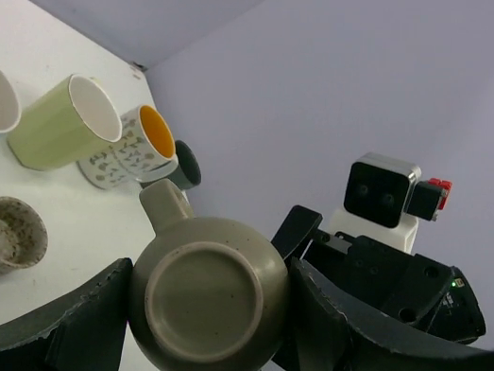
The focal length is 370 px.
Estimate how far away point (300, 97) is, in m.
0.800
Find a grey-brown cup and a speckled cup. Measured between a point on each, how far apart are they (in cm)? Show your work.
Grey-brown cup: pixel (210, 288), depth ≈ 11.9 cm
Speckled cup: pixel (2, 238), depth ≈ 36.8 cm
Gap across the image ≈ 22.3 cm
Depth gap = 36.8 - 11.9 = 24.9 cm
Straight-line distance = sqrt(gap across the image^2 + depth gap^2) = sqrt(22.3^2 + 24.9^2) = 33.4 cm
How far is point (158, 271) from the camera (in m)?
0.119
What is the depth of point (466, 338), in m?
0.275
